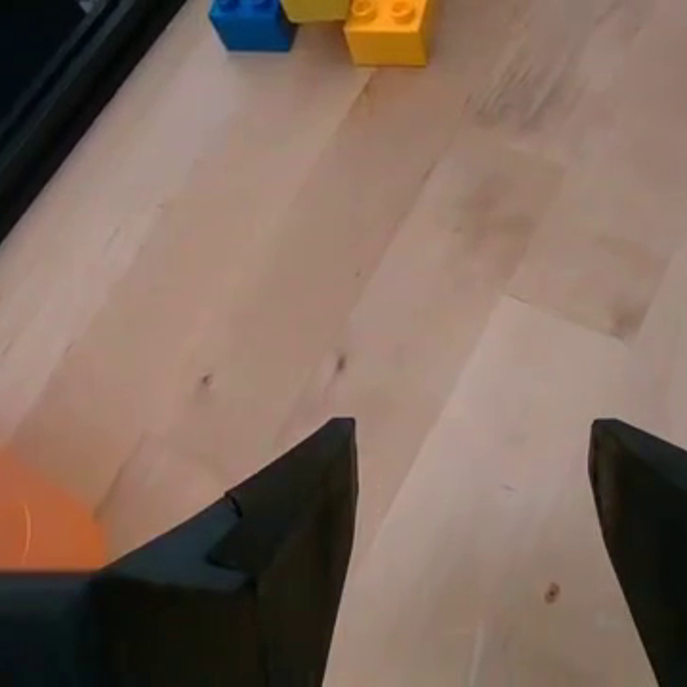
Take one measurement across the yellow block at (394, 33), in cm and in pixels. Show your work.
True size ~ 3.4 cm
Edges: (346, 33), (428, 33)
Apparent size = 428 - 346 = 82 px
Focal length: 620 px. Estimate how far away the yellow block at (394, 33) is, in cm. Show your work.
Depth = focal length * true size / apparent size = 620 * 3.4 / 82 = 25.7 cm
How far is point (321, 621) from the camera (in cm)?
8.5
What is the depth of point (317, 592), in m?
0.082
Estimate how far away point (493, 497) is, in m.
0.196
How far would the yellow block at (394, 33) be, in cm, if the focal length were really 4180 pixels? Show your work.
Depth = focal length * true size / apparent size = 4180 * 3.4 / 82 = 173.3 cm
